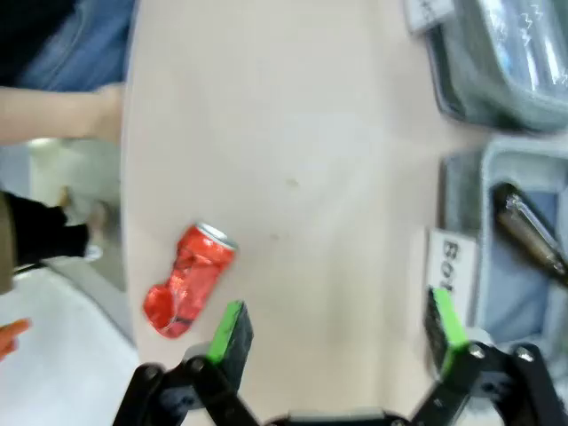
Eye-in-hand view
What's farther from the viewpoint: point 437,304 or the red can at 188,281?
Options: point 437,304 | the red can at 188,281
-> the red can at 188,281
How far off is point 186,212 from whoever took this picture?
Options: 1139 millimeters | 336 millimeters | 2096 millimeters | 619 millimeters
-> 336 millimeters
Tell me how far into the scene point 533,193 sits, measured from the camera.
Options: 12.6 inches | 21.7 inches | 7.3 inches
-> 12.6 inches
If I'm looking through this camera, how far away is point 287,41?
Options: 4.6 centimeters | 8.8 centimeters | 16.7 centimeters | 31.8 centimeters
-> 31.8 centimeters
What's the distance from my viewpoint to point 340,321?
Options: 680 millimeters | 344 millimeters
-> 344 millimeters
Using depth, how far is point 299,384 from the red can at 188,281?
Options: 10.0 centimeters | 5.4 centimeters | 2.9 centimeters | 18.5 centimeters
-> 18.5 centimeters
